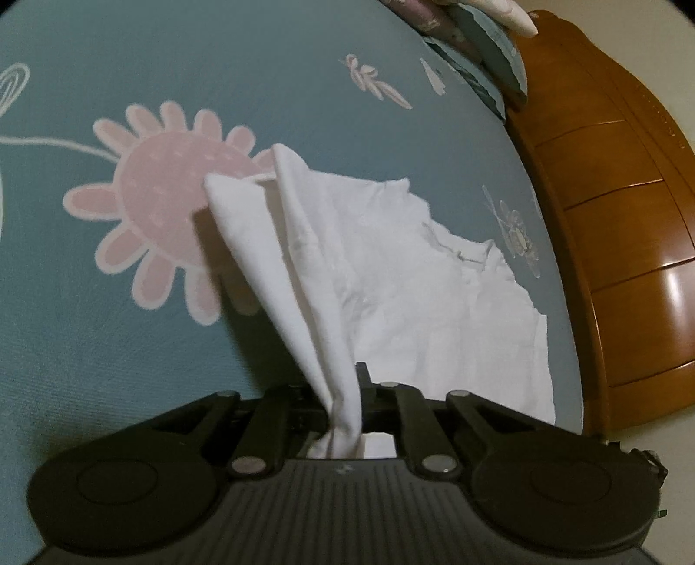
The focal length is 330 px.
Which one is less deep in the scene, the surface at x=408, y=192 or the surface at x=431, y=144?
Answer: surface at x=408, y=192
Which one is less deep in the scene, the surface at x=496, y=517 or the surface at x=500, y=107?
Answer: surface at x=496, y=517
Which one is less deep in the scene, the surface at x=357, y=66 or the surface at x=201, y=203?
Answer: surface at x=201, y=203
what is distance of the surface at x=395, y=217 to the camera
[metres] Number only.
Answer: 0.250
